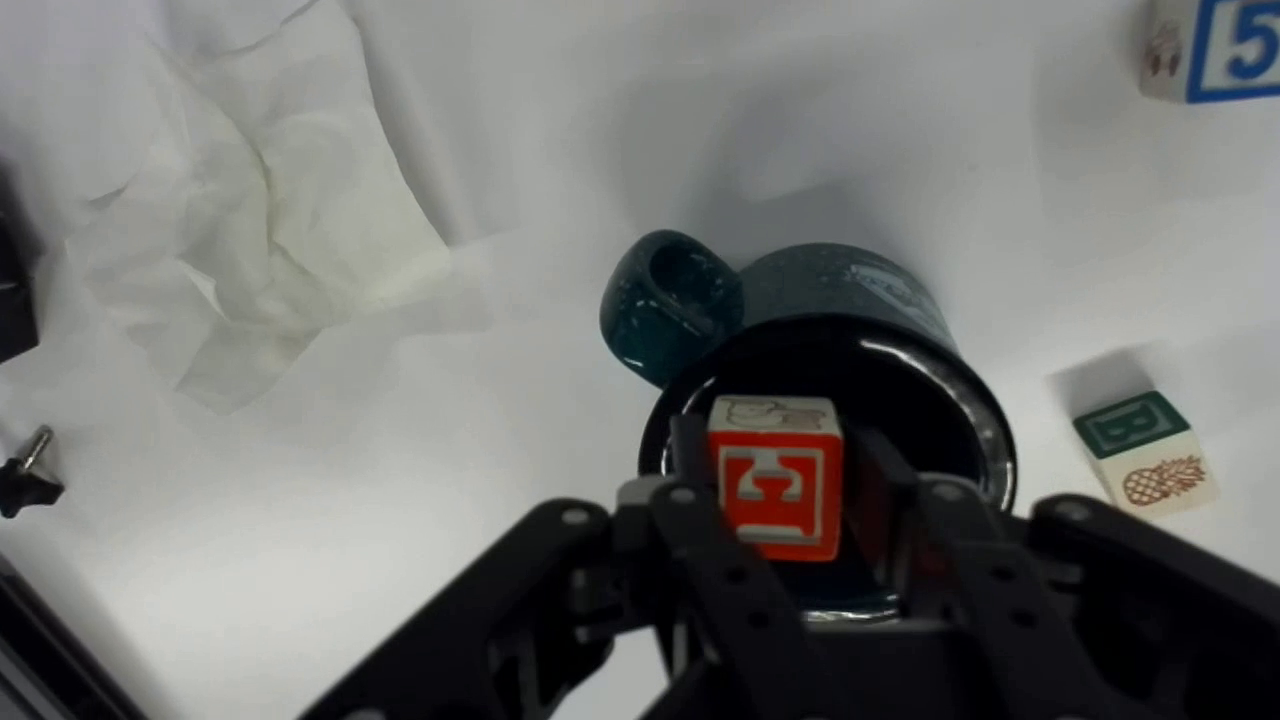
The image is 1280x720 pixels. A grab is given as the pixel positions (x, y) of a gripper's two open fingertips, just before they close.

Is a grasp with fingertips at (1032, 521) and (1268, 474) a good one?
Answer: No

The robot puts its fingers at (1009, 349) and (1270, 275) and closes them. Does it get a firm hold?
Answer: No

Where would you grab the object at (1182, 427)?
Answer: [[1059, 469], [1211, 416]]

